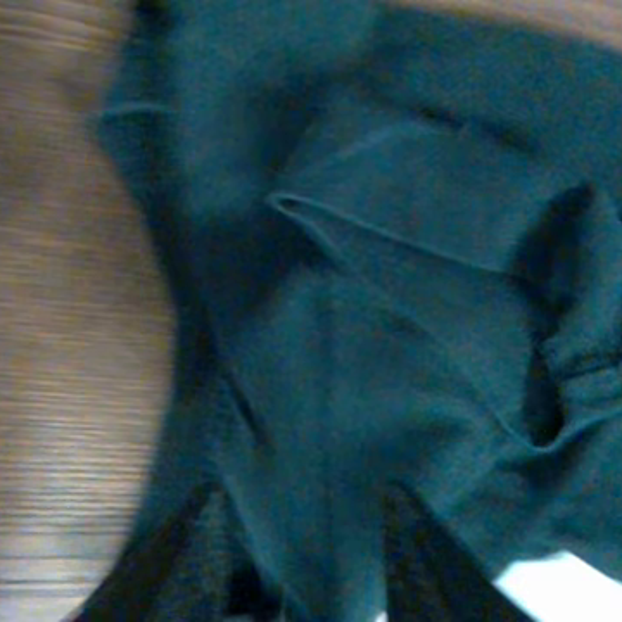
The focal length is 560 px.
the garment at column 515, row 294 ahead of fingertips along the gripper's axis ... 9.9 centimeters
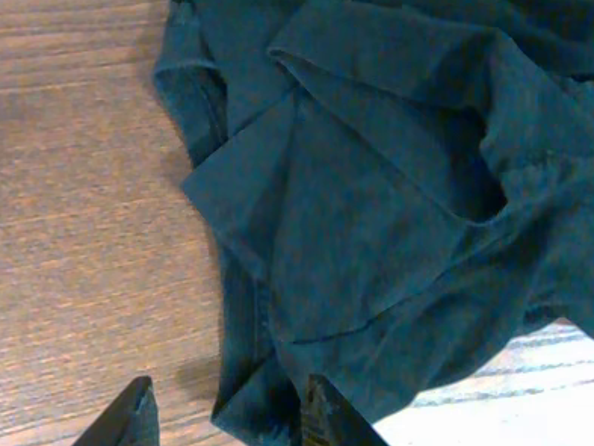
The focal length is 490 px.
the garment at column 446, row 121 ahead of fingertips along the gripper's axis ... 13.1 centimeters
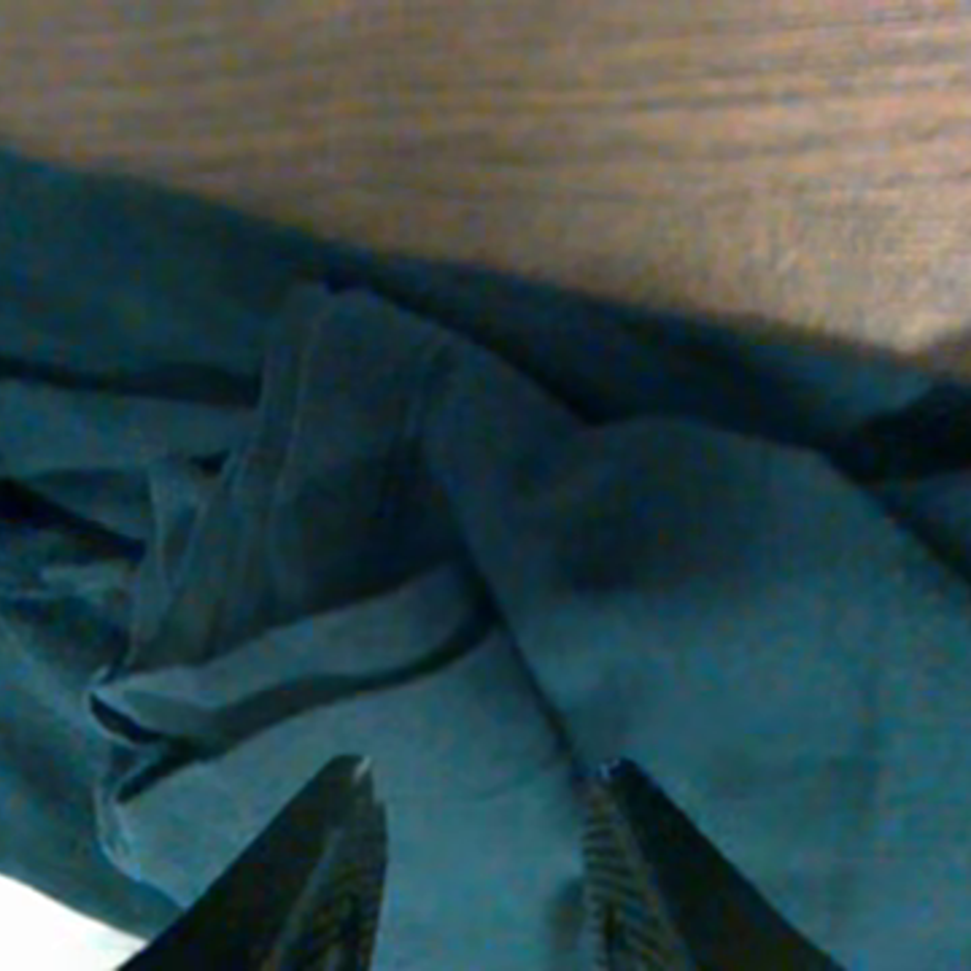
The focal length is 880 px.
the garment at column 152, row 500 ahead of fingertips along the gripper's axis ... 8.7 centimeters
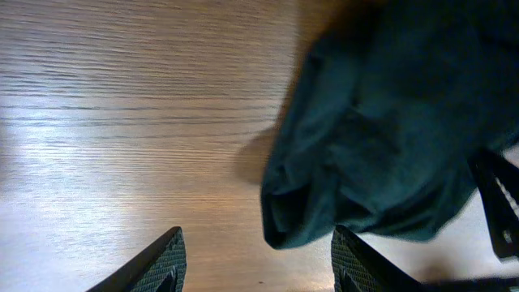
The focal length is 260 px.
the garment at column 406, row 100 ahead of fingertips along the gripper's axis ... 8.6 centimeters
